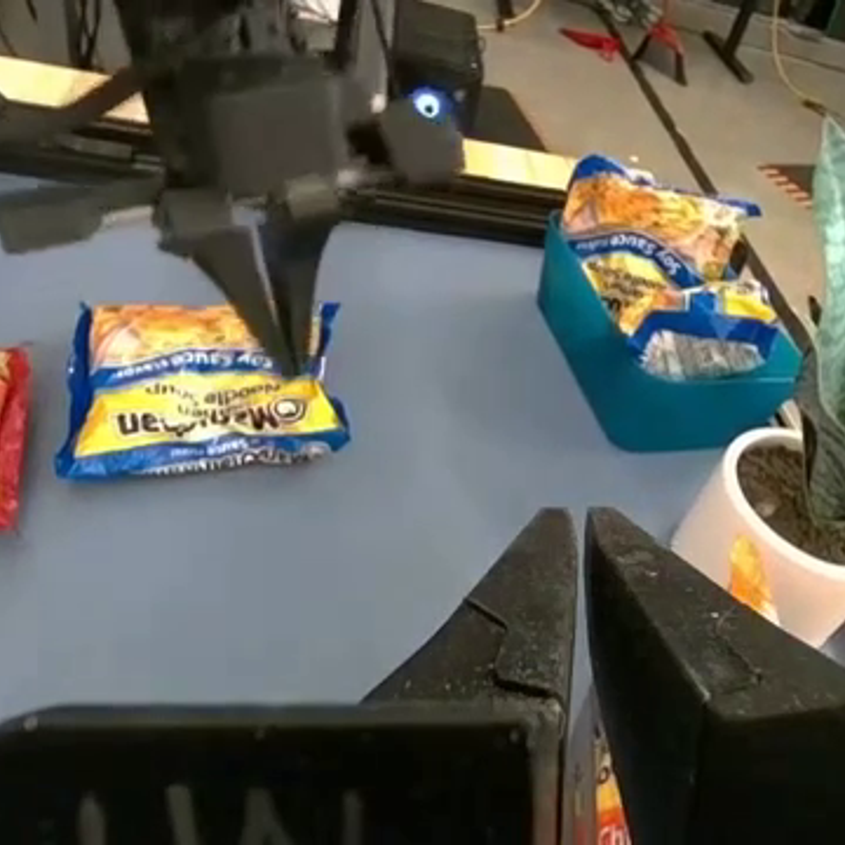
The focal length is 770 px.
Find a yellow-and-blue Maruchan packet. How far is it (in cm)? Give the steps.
Location: (188, 407)
Edge pixels: (71, 393), (320, 379)
Size in pixels = sqrt((320 - 71)^2 + (393 - 379)^2) = 249 px
Real size: about 11.9 cm
Depth = focal length * real size / size in pixels = 770 * 11.9 / 249 = 36.8 cm
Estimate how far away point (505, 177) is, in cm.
68.2
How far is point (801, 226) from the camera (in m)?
2.902
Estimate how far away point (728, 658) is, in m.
0.064
